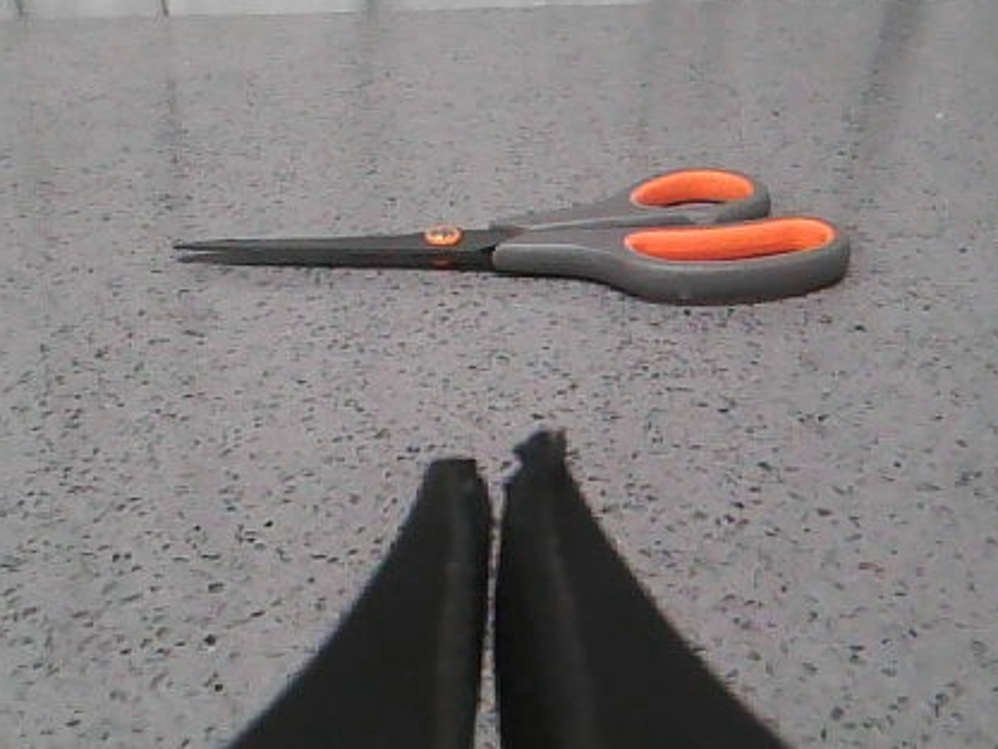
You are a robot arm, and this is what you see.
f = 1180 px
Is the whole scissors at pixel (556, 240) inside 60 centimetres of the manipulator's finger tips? yes
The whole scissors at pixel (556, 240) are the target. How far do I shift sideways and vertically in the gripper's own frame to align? 2.1 centimetres right / 6.0 centimetres down
